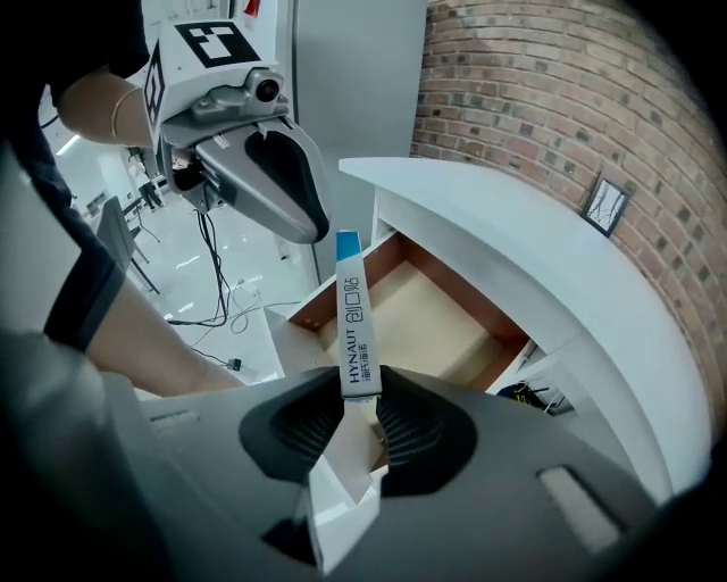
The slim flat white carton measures 21 mm across.
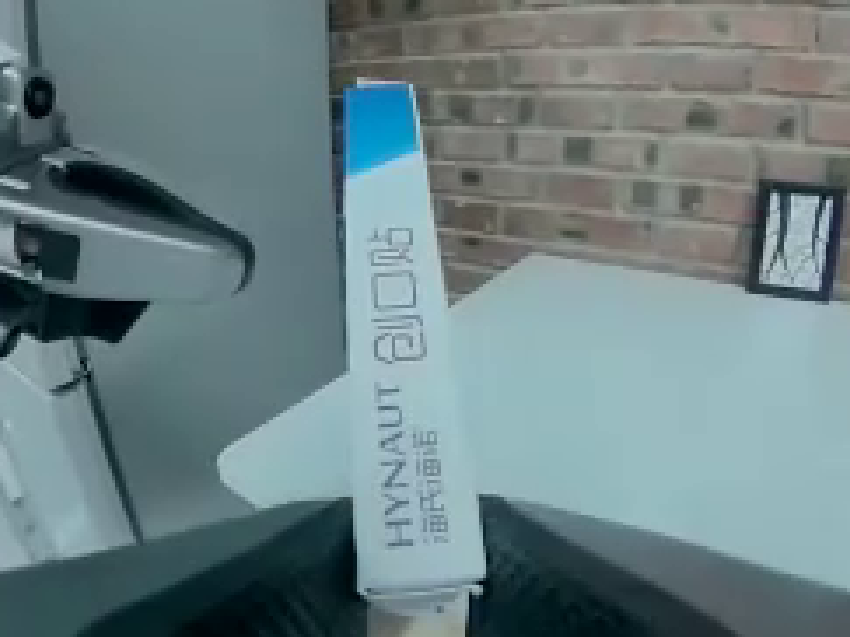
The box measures 22 mm across.
